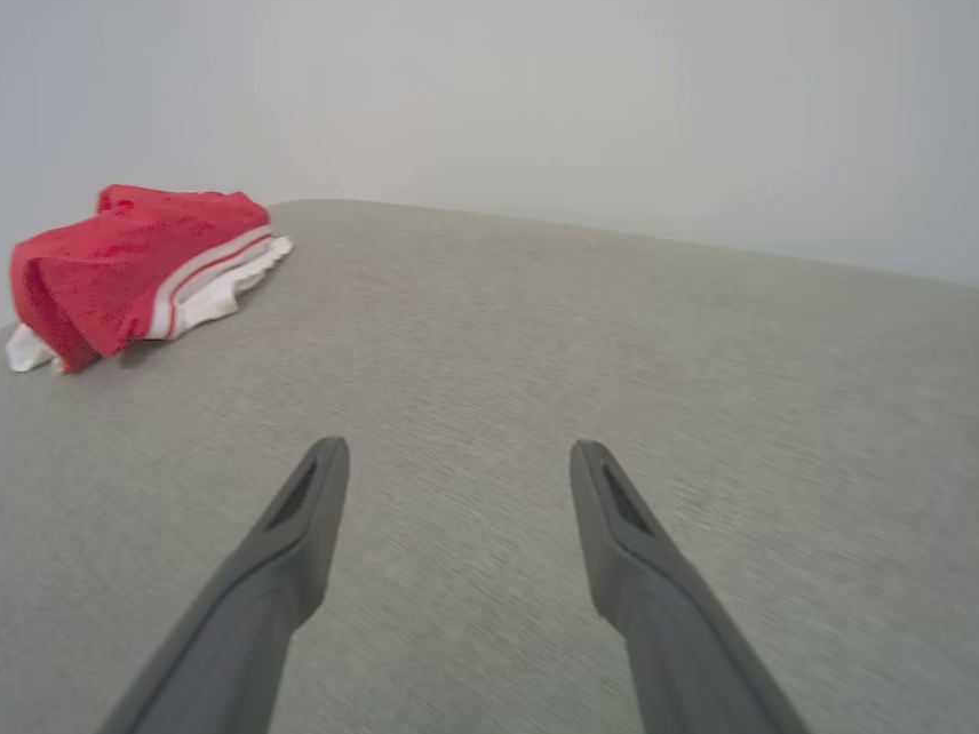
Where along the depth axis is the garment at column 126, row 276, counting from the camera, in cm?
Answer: 35.2 centimeters
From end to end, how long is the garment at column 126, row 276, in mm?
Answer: 184 millimeters
